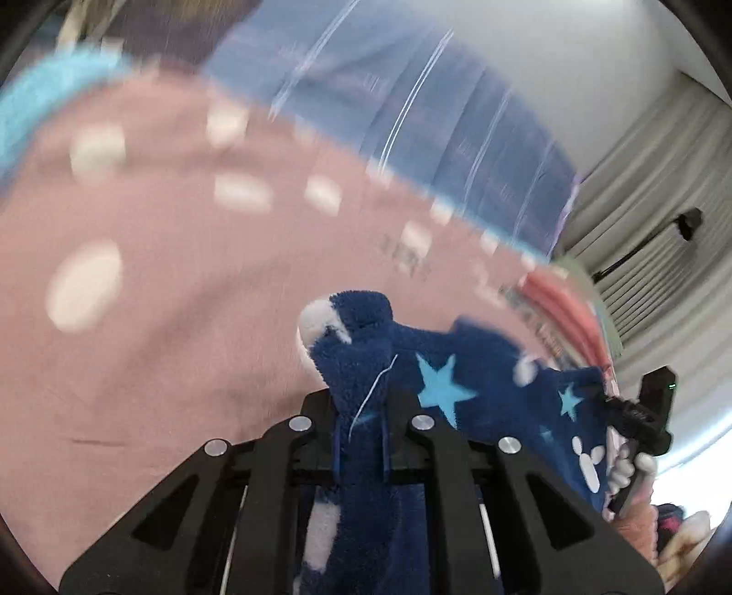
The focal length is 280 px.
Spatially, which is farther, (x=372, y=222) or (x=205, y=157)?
(x=372, y=222)

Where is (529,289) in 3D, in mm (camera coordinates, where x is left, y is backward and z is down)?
(-342, -508, -21)

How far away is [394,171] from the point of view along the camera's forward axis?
694 millimetres

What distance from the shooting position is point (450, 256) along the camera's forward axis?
55.2 centimetres

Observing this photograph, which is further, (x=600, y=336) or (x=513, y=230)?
(x=513, y=230)

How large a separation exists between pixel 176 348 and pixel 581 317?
577 millimetres

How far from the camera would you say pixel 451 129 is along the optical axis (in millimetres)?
714

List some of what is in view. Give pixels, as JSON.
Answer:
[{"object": "fluffy navy star-patterned garment", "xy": [462, 380]}]

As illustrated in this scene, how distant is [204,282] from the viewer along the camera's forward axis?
6.86 inches

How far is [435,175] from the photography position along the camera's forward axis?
2.415 feet

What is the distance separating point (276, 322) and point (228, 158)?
27.3cm

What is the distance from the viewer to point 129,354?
120 millimetres

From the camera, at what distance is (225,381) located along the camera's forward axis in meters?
0.146

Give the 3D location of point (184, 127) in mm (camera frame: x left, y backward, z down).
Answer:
(238, -268, -230)

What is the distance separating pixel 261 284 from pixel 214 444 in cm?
14.8

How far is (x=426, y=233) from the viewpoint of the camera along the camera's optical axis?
556mm

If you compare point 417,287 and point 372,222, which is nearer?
point 417,287

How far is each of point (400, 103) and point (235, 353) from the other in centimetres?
77.3
